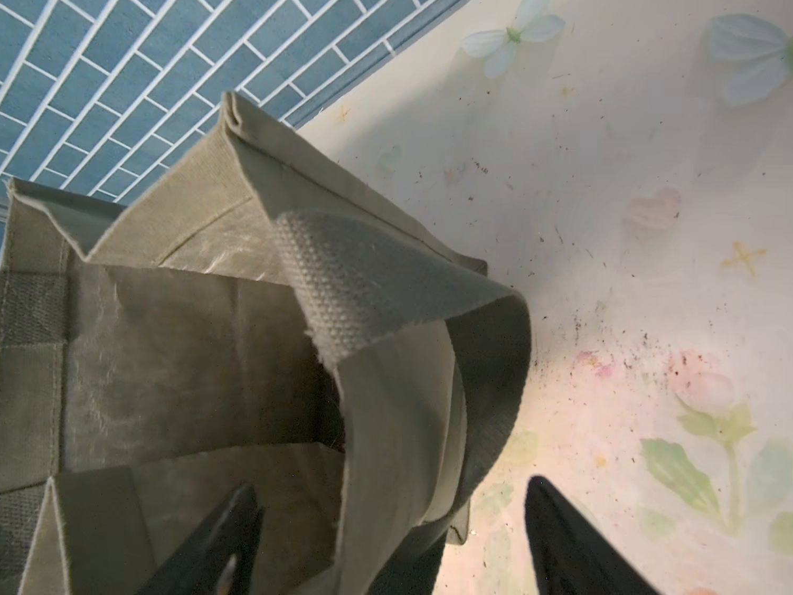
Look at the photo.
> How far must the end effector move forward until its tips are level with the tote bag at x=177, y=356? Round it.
Approximately 15cm.
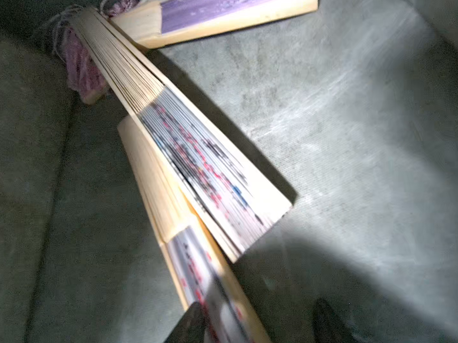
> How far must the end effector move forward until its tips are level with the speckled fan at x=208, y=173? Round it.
Approximately 3cm.
